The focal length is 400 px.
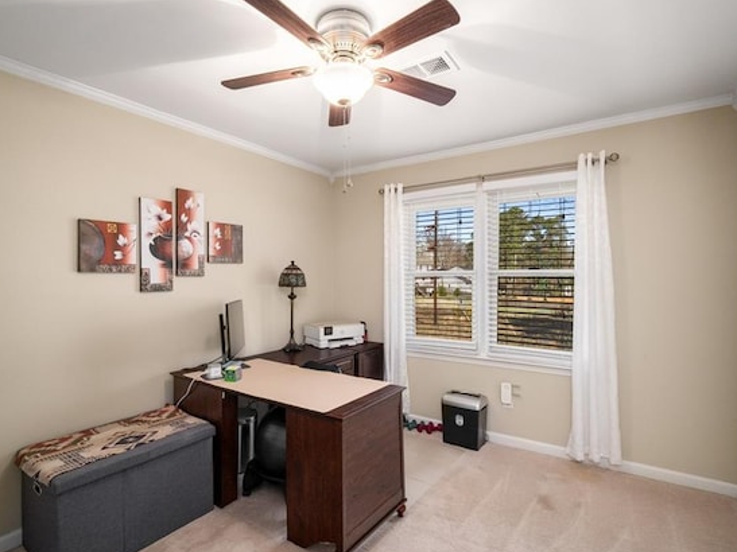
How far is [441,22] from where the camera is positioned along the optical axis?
1.38 metres

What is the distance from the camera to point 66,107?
232 cm

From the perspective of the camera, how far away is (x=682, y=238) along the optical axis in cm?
271

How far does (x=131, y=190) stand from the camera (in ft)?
8.58

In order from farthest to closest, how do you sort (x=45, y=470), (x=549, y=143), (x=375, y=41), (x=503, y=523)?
(x=549, y=143)
(x=503, y=523)
(x=45, y=470)
(x=375, y=41)

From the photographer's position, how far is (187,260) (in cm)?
292

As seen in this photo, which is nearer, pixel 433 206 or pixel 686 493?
pixel 686 493

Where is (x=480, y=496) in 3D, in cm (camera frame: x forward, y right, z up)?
(257, 72, -142)

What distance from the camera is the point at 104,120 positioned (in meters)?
2.49

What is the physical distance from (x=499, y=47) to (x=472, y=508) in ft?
8.51

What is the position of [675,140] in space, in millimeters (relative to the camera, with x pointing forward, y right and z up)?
(2733, 2092, 922)

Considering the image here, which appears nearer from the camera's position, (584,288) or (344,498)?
(344,498)

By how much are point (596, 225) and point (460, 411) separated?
179cm

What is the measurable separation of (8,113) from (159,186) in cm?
85

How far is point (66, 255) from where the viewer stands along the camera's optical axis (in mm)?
2311

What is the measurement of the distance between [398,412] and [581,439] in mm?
1594

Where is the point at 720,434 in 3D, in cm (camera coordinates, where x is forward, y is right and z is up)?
(259, 226, -102)

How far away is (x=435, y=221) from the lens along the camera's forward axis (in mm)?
3819

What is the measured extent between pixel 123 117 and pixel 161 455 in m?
2.11

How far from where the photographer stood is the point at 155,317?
2730 millimetres

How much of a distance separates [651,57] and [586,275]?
1421mm

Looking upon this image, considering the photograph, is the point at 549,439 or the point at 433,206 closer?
the point at 549,439

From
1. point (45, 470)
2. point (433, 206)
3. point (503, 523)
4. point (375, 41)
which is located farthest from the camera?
point (433, 206)
